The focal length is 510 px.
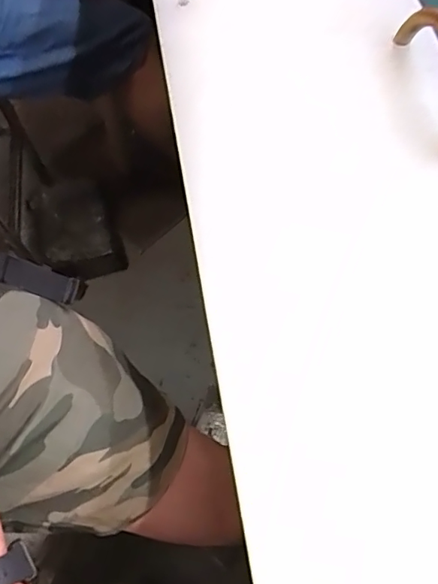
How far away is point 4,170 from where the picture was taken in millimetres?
1211

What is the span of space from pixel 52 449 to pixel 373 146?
16.96 inches

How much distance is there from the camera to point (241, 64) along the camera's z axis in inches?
24.39

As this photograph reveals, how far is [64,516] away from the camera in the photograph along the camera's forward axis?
42.4cm

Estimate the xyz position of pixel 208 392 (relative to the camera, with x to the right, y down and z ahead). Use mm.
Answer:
(-24, 222, 1104)

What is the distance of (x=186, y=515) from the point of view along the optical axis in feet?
1.480

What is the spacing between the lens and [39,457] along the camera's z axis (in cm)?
39.1

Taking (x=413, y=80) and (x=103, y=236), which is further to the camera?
(x=103, y=236)

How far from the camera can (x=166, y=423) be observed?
0.448 meters

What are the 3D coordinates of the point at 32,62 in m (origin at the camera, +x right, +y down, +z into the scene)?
(-0.300, -0.369, 0.833)

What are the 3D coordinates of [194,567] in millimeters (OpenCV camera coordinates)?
(-49, 536, 960)

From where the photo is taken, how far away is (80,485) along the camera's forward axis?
40.8cm

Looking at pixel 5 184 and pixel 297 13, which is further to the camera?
pixel 5 184

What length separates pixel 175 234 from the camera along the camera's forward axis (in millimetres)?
1255

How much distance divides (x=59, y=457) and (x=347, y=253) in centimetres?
41.1

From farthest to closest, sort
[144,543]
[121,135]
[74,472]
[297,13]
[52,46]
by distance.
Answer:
1. [121,135]
2. [144,543]
3. [52,46]
4. [297,13]
5. [74,472]

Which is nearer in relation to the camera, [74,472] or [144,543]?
[74,472]

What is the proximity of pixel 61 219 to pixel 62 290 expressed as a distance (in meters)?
0.784

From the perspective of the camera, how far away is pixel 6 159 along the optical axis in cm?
121.7

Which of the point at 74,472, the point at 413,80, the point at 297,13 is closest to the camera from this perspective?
the point at 74,472

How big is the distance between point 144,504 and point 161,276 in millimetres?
891

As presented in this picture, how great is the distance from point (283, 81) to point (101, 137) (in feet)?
2.865

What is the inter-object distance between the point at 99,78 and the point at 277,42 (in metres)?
0.447
